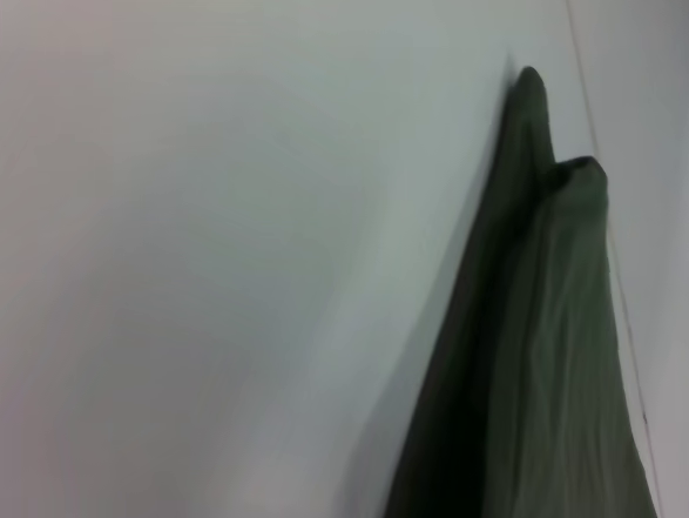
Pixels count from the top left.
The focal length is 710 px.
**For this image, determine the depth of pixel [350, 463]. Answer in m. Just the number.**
0.187

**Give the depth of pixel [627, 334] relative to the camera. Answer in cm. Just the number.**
50.9

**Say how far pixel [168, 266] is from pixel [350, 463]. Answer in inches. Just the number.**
3.3

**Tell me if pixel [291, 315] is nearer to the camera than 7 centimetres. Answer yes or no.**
no

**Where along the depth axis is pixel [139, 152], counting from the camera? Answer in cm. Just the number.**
12.5

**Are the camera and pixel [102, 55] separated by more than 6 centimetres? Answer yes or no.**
yes

